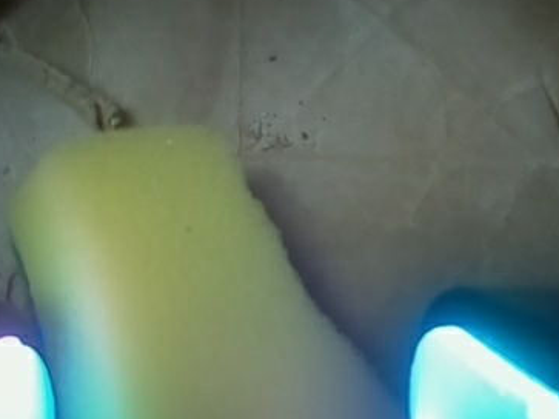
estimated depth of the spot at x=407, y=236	89mm.
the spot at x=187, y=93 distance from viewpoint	85mm.
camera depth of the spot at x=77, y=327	80mm.
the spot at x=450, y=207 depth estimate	90mm.
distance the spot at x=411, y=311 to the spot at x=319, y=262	17mm.
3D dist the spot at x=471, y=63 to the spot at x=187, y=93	50mm.
